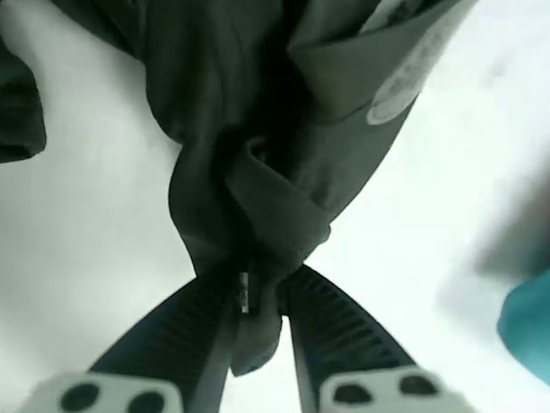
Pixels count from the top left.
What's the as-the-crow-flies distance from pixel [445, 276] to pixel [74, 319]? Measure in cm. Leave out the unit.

15.9

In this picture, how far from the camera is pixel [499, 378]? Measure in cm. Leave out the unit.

17.9

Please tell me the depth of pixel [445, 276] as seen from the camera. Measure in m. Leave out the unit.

0.155

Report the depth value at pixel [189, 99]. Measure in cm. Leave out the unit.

12.1

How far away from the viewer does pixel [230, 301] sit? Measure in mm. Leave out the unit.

110

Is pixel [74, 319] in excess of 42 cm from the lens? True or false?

false

